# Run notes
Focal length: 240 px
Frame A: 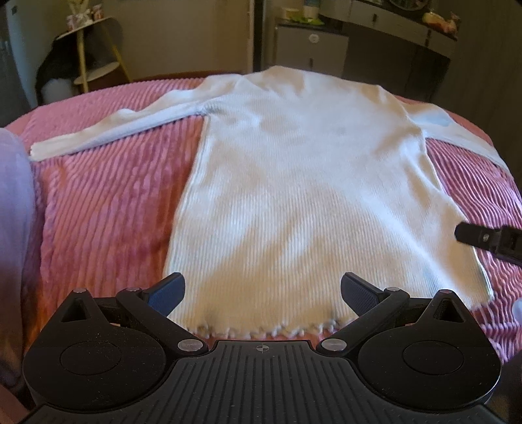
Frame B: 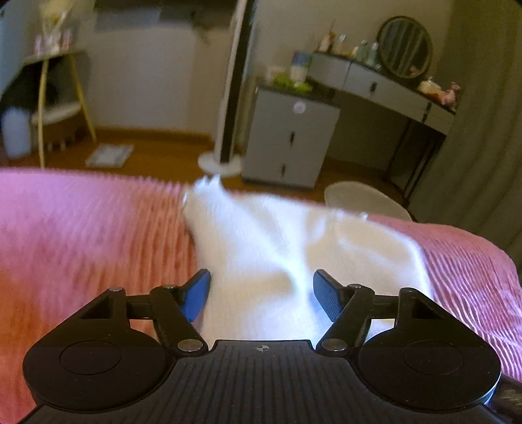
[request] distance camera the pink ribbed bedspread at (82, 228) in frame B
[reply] ~8.3 in
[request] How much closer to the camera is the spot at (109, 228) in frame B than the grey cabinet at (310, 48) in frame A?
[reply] 34.0 in
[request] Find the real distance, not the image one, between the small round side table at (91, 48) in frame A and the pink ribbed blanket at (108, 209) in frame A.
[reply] ~77.4 in
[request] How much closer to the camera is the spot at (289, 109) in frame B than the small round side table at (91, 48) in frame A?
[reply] 7.0 in
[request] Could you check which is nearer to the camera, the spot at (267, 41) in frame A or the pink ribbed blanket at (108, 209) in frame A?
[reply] The pink ribbed blanket at (108, 209) in frame A
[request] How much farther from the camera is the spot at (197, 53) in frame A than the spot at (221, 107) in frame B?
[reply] 11.3 in
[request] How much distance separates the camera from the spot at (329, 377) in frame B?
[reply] ~1.9 in
